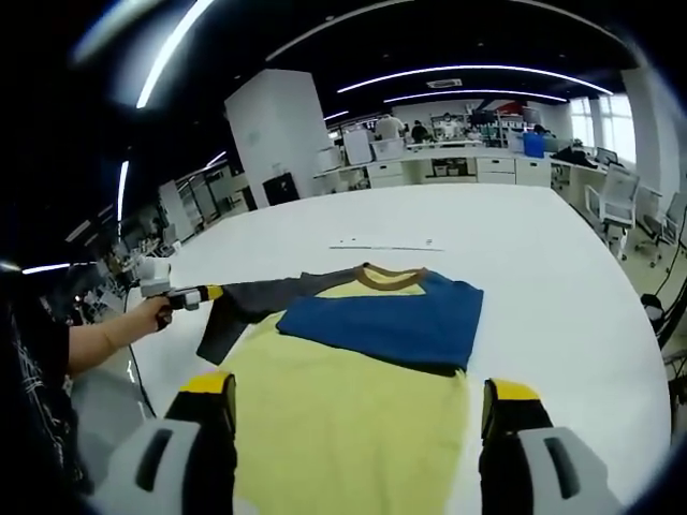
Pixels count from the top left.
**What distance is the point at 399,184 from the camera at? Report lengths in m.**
The point at 399,184 sits about 2.154m away.

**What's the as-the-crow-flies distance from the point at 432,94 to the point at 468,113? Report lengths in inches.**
Best guess: 42.5in.

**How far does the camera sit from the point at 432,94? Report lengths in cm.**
About 434.8cm from the camera.

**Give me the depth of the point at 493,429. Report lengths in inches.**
Estimated at 2.4in.

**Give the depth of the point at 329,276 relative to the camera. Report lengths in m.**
Depth: 0.465m.

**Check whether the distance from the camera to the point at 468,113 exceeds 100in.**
yep

